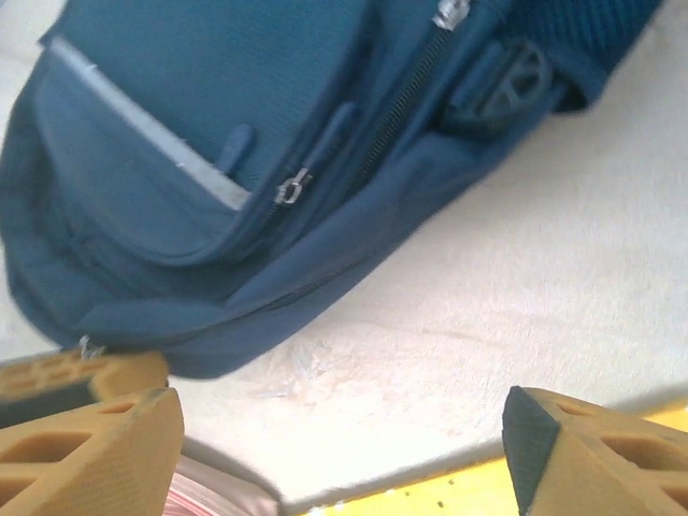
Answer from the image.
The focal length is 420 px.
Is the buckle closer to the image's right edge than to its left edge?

yes

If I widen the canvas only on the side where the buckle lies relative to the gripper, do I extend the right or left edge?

right

